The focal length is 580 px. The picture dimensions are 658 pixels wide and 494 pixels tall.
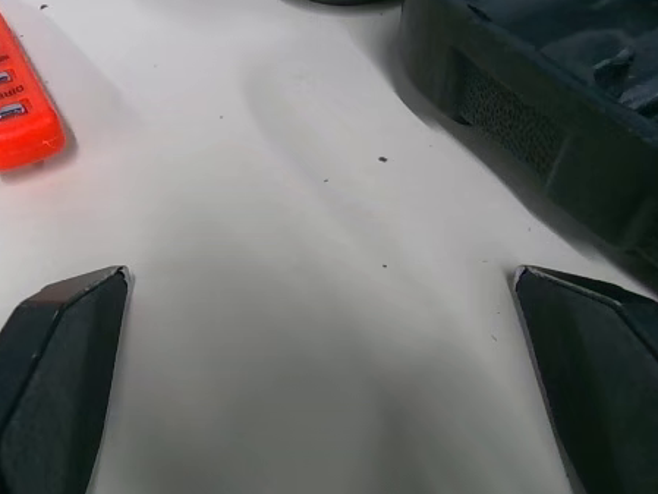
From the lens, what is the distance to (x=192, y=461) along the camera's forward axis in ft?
0.272

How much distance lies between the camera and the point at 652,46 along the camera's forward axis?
5.33 inches

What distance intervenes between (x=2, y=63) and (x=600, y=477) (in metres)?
0.137

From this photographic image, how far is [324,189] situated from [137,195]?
0.038 meters

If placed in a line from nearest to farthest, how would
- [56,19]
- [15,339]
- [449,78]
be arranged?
[15,339] < [449,78] < [56,19]

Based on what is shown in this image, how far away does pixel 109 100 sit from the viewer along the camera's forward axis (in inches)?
5.18

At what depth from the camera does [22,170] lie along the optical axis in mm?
116

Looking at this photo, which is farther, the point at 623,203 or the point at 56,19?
the point at 56,19

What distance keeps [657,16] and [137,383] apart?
0.148 m

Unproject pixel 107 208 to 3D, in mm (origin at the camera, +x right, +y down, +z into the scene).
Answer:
(-44, -8, 112)

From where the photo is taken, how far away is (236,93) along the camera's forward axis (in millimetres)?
135

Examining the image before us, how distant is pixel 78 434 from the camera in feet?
0.247

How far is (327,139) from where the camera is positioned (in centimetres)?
12.7

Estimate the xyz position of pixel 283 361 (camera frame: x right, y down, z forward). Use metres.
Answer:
(-0.008, 0.019, 0.095)

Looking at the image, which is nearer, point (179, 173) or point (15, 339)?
point (15, 339)

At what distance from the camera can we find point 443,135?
13.0 cm

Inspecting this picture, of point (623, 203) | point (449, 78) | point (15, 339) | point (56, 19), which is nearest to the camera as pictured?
point (15, 339)

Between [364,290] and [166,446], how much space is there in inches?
1.66

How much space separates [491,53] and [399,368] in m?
0.057

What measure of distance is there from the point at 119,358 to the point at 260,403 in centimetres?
2.4

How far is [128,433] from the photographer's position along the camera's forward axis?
3.32 inches

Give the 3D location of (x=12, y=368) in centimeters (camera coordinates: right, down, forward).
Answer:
(-3.6, 1.4, 6.3)

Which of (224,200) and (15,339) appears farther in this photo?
(224,200)
